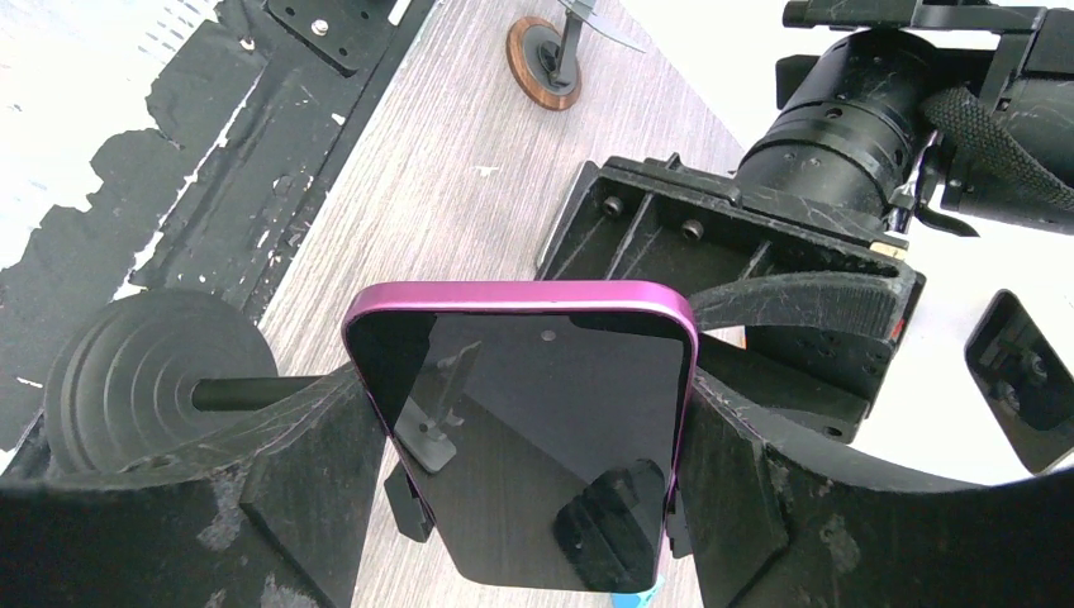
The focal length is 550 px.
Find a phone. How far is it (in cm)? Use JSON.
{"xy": [527, 376], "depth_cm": 11.2}
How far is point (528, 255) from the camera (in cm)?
49.0
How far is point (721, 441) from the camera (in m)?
0.103
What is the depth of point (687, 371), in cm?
10.8
